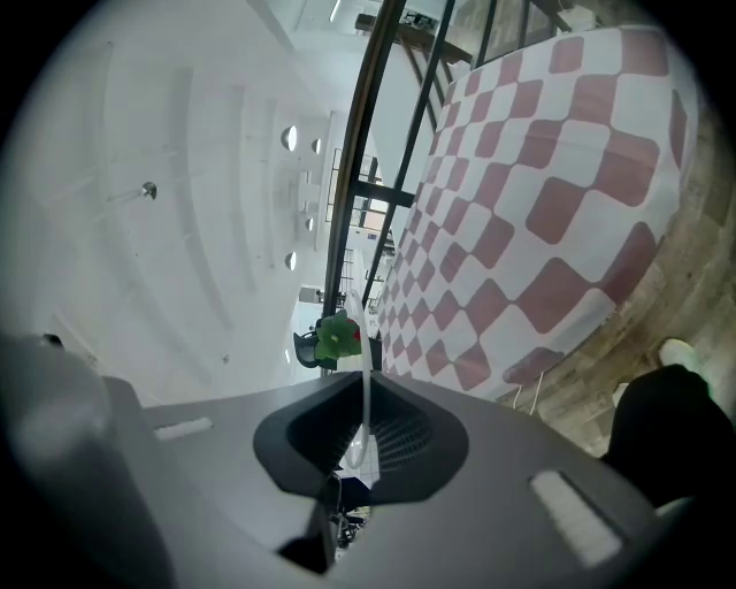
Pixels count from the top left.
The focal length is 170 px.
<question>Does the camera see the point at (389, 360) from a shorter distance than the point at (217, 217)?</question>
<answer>yes</answer>
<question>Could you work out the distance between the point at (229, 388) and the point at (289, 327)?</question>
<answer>about 2.68 m</answer>
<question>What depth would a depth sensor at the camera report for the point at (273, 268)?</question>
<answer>about 5.27 m</answer>
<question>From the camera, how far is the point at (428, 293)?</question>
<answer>about 0.47 m</answer>
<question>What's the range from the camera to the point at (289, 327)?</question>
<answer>about 5.50 m</answer>
